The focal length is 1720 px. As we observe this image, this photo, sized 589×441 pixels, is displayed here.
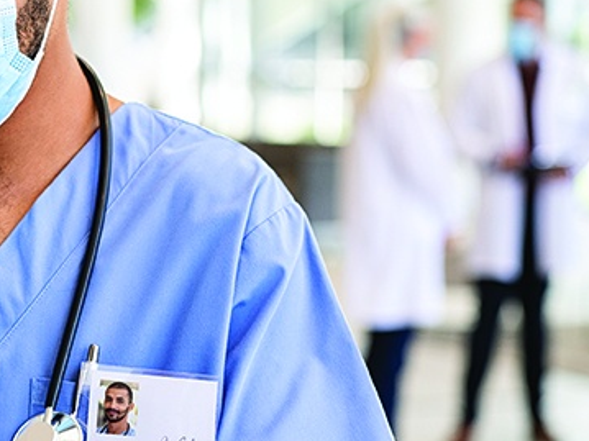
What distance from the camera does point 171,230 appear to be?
4.74 ft

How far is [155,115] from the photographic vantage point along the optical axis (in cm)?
156

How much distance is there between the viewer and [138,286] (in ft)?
4.67

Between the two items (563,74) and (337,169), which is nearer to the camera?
(563,74)

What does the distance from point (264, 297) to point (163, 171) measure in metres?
0.15

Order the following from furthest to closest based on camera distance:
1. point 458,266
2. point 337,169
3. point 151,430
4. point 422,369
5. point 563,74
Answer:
point 337,169 → point 458,266 → point 422,369 → point 563,74 → point 151,430

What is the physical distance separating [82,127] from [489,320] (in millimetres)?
5046

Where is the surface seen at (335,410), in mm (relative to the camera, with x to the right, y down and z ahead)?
(33, 157, 1434)

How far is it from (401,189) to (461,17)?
7.36m

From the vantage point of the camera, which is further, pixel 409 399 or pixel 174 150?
pixel 409 399

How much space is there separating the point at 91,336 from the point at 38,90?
0.76ft

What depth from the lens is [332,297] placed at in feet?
4.73

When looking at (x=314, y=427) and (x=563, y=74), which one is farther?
(x=563, y=74)

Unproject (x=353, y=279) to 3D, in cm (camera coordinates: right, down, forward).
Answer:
(19, 19, 573)

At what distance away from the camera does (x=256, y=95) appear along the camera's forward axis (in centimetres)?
1847

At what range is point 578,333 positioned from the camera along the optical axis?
9320 mm

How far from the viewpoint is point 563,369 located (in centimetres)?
824

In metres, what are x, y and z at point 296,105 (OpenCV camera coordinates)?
(0.01, -1.20, 18.09)

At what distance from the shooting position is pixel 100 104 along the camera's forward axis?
151 cm

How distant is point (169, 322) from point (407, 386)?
6.24 meters

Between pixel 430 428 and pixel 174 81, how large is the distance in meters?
13.3

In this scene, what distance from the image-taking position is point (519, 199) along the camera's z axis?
638 centimetres

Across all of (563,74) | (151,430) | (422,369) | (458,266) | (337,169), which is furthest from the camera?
(337,169)
